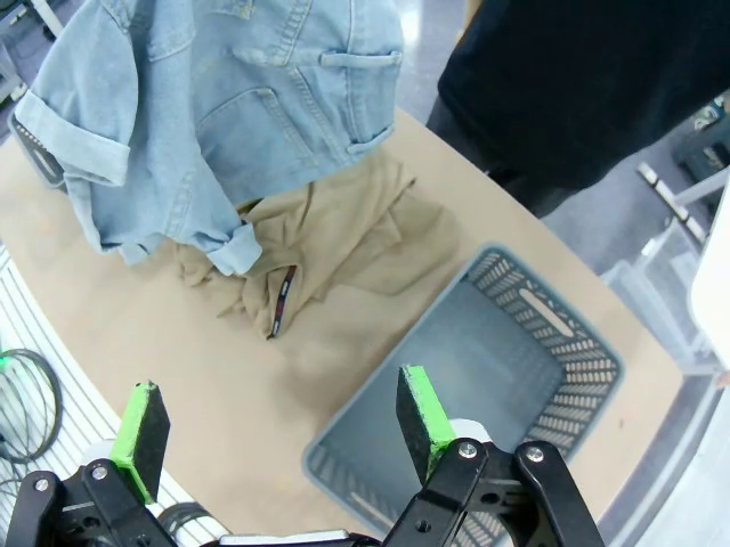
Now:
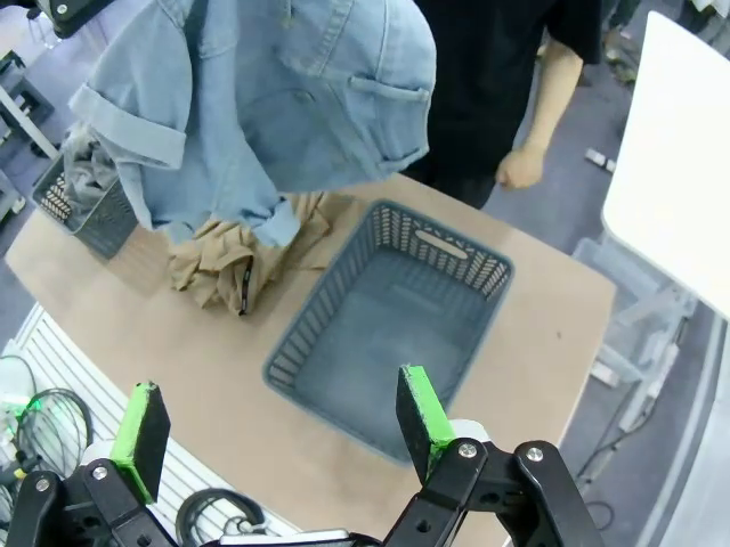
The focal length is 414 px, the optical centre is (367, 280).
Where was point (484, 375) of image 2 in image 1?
hidden
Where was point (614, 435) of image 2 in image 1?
hidden
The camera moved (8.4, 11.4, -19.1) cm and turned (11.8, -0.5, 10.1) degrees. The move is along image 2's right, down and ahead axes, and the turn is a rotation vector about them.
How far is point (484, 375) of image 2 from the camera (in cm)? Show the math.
Match in image 1: hidden, so can't triangulate
Depth ≈ 58.5 cm
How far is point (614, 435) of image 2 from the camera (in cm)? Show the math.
Match in image 1: hidden, so can't triangulate
Depth ≈ 130.8 cm
